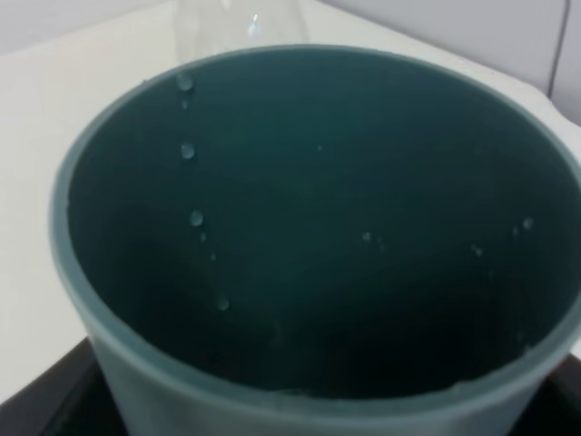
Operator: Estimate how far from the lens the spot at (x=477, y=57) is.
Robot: 42 cm.
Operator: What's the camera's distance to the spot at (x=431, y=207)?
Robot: 12 cm.
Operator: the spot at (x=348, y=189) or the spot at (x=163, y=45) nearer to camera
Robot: The spot at (x=348, y=189).
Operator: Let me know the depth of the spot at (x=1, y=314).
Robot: 27 cm.
